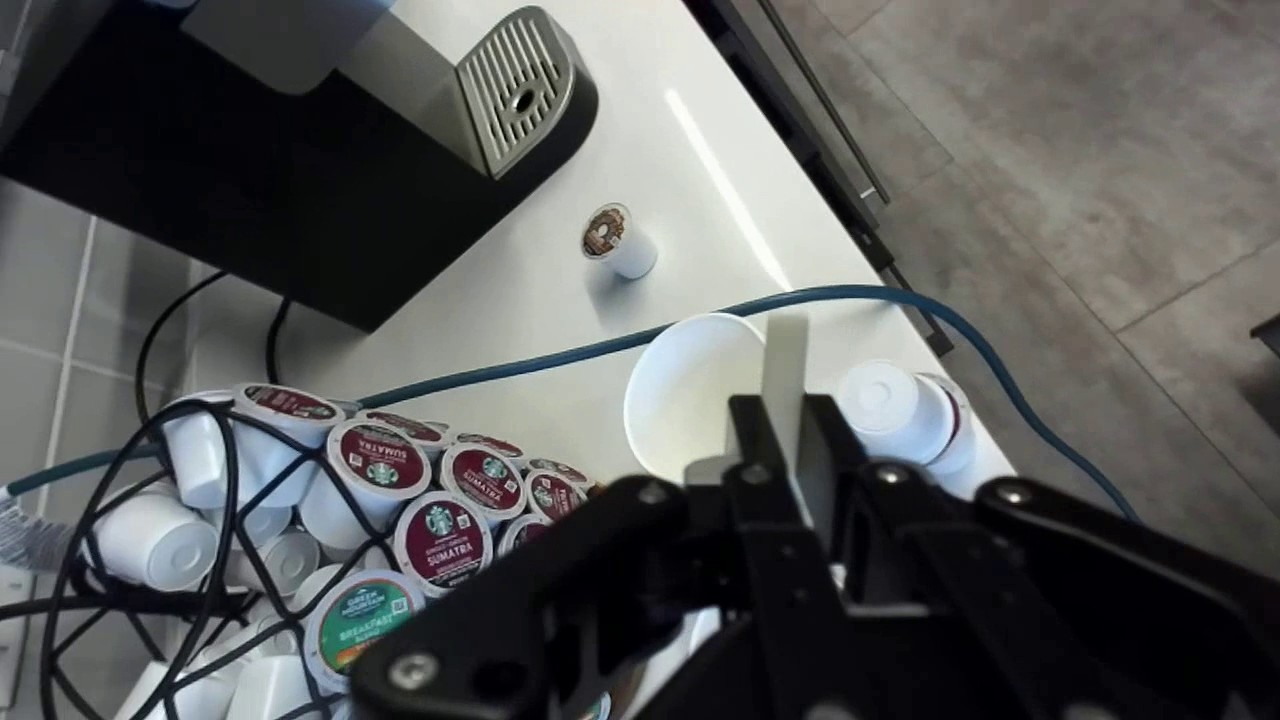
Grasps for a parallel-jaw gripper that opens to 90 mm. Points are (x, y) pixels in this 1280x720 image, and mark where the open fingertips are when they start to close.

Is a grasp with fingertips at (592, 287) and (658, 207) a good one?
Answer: Yes

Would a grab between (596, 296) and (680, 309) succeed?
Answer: No

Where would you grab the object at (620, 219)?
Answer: [[601, 284], [653, 214]]

